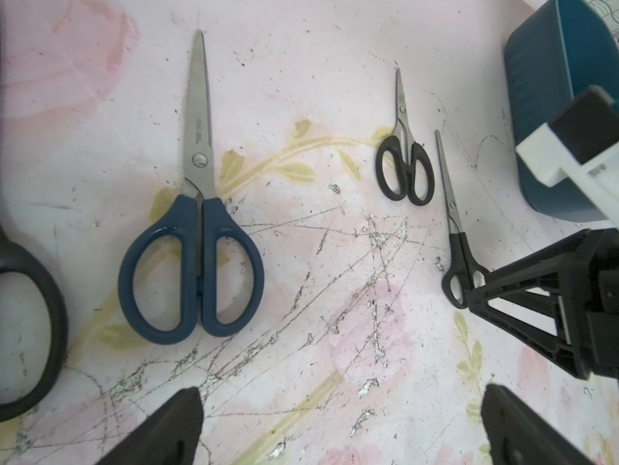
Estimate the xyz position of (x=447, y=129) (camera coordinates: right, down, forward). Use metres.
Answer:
(0.134, -0.093, 0.277)

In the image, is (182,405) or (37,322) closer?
(182,405)

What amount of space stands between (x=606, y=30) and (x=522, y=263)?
355 millimetres

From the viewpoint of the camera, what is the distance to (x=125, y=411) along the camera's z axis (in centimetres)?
14.7

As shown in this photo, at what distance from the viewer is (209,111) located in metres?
0.19

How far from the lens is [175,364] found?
0.520ft

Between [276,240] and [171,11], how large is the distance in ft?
0.47

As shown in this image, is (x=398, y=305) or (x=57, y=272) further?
(x=398, y=305)

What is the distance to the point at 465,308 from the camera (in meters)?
0.23

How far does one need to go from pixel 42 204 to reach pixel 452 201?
27.1cm

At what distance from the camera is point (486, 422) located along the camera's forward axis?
90 mm

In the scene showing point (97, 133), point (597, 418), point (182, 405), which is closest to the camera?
point (182, 405)

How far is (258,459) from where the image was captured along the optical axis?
0.16 m

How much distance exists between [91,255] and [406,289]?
193mm

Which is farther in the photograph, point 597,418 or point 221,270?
point 597,418

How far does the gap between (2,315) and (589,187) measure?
11.15 inches

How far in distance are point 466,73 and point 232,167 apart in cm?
27.3

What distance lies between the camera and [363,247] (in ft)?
0.70

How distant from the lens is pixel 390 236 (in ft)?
0.74

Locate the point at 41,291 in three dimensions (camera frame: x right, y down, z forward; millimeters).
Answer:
(-112, 24, 140)

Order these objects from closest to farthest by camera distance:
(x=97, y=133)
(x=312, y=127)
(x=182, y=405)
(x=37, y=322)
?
(x=182, y=405), (x=37, y=322), (x=97, y=133), (x=312, y=127)

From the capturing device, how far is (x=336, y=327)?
0.640 feet

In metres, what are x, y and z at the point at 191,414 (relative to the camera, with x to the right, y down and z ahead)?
(-0.035, 0.052, 0.095)
